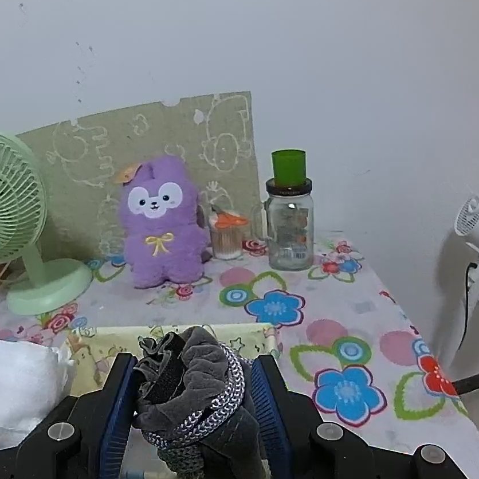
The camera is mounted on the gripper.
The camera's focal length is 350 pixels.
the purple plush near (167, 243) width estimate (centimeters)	11.7
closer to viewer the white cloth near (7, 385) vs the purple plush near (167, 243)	white cloth
